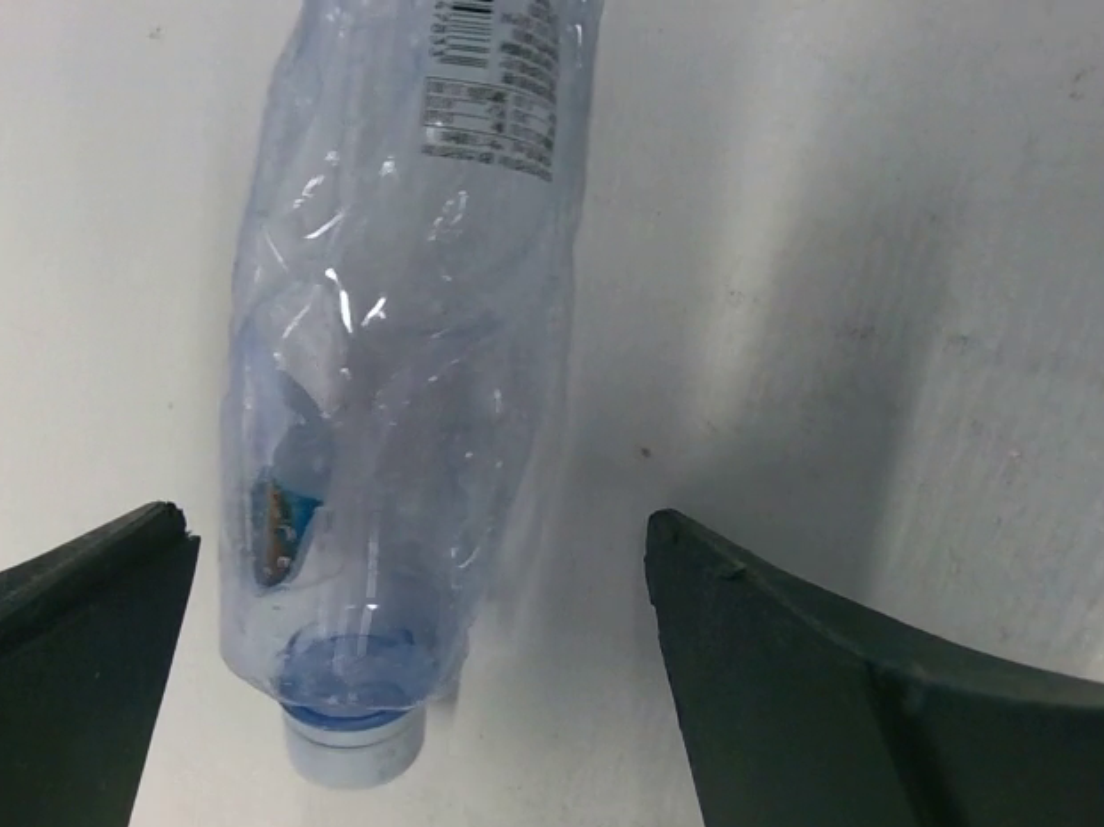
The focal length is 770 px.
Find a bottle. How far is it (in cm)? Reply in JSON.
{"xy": [399, 315], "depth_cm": 14.4}
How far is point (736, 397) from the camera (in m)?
0.141
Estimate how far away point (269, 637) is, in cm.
16.1
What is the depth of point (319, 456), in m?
0.154
